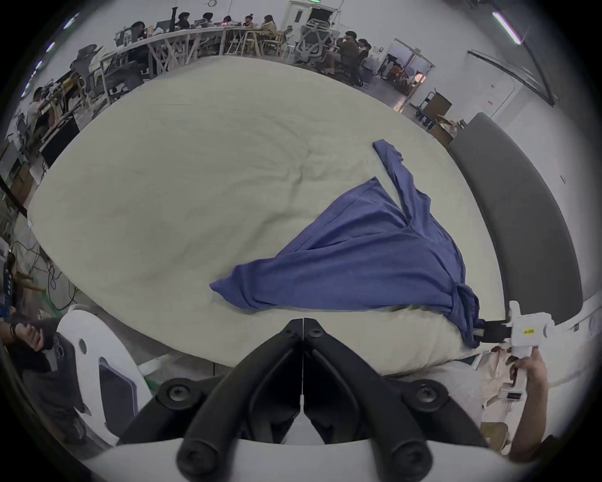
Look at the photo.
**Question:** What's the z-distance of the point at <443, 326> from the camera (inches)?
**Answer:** 11.5 inches

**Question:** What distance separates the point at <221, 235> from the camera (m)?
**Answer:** 0.237 metres

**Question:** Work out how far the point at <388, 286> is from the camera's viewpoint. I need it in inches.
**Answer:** 10.9 inches

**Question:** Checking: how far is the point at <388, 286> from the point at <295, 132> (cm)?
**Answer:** 40.2 centimetres

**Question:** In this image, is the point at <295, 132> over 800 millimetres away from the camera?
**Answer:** No

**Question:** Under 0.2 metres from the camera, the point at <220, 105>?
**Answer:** No

